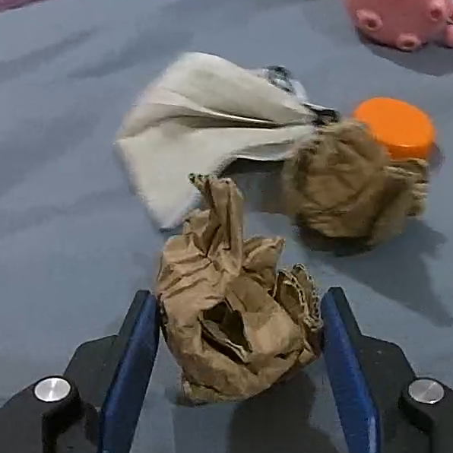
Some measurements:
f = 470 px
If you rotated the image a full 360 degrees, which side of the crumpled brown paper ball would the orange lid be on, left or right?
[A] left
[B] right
[B]
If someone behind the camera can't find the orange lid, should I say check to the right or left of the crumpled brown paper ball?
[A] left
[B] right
[B]
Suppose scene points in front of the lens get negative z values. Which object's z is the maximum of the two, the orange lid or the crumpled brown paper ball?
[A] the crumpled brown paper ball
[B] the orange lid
[A]
